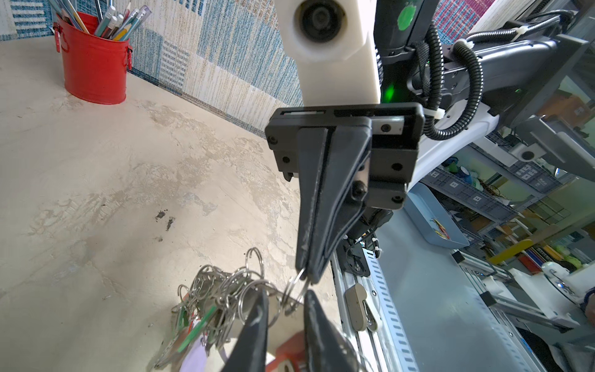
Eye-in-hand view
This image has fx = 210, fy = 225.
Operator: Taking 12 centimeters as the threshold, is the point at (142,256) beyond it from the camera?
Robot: Yes
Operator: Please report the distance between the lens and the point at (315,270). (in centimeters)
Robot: 9.9 centimeters
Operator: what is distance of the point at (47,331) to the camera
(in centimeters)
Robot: 18.4 centimeters
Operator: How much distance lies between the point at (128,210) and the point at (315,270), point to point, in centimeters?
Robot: 30.2 centimeters
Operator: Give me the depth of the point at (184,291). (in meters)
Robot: 0.255 meters
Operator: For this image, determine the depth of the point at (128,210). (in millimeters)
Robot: 291 millimeters
